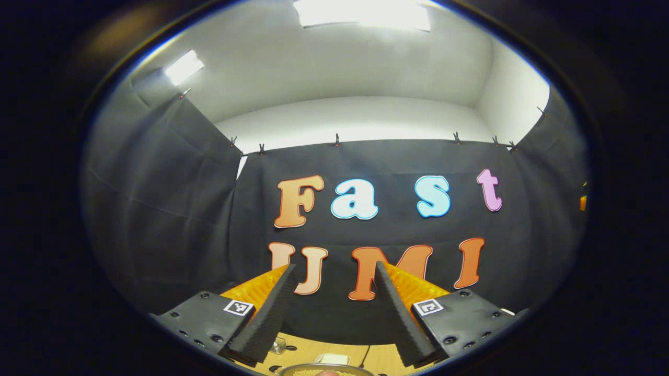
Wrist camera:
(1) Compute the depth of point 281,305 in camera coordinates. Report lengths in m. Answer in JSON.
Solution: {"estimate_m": 0.080}
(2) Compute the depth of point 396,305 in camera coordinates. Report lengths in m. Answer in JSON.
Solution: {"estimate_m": 0.064}
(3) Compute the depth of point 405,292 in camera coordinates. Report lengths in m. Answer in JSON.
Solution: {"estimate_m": 0.079}
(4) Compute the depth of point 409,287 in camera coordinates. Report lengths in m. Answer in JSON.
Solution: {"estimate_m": 0.084}
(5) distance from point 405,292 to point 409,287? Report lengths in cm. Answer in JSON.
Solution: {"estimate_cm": 0.8}
